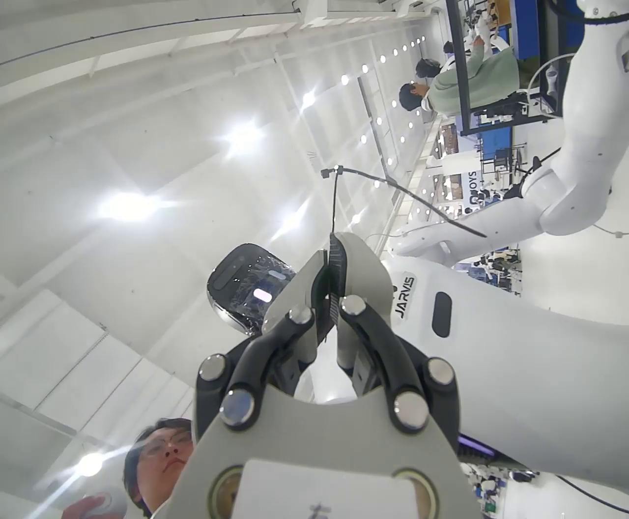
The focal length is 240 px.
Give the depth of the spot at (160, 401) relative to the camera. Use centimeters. 427.3
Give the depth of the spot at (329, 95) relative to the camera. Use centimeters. 535.9
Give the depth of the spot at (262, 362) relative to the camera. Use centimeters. 6.9
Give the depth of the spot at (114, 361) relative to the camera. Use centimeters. 395.7
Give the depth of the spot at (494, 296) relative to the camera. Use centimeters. 34.9
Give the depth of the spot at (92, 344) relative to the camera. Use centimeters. 373.0
